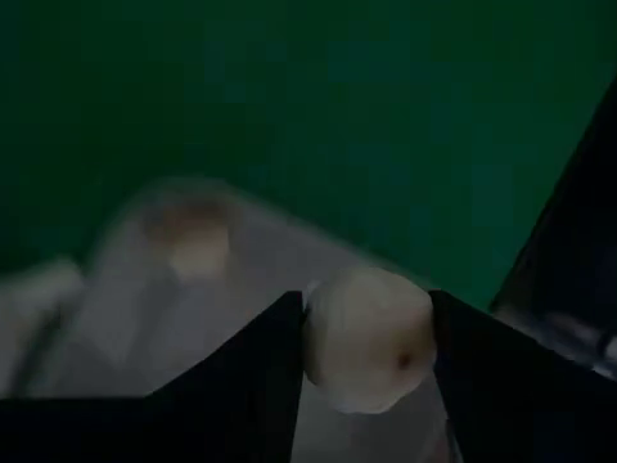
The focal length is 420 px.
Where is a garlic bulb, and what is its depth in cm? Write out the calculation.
Pixel: (365, 337)
Endpoints: (370, 266), (370, 413)
Apparent size = 413 − 266 = 147 px
Physical size ≈ 3.5 cm
Distance from the camera = focal length × physical size / apparent size = 420 × 3.5 / 147 = 10.0 cm
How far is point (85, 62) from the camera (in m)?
0.17
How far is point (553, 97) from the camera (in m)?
0.30
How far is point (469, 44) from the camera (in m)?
0.25
